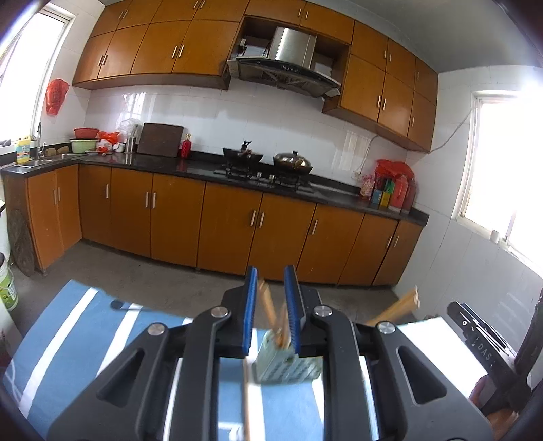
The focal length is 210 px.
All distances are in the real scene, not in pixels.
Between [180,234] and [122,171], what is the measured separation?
2.118 ft

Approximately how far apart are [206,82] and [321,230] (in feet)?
5.002

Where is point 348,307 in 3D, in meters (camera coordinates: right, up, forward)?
(0.639, -0.708, 1.534)

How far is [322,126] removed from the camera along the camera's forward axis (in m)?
1.796

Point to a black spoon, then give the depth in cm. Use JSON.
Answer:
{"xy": [117, 305], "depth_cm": 35.2}

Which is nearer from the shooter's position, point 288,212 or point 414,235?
point 288,212

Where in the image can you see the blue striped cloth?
(68, 339)

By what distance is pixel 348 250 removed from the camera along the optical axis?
1.606 metres

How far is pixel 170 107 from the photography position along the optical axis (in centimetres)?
157.0

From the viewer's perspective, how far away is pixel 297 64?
50.95 inches

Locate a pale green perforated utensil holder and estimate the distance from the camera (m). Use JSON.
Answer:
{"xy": [287, 366], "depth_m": 0.271}

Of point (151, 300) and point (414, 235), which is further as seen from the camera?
point (414, 235)

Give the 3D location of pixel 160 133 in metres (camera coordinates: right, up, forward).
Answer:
(-1.002, 0.800, 1.580)

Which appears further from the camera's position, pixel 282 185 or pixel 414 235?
pixel 414 235

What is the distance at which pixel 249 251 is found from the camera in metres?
1.510

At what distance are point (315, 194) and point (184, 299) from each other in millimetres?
1175

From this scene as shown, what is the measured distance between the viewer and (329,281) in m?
1.701

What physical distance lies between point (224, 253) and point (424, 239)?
1.812m

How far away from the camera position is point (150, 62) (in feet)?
3.543

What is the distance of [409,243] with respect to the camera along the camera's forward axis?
166.8 cm
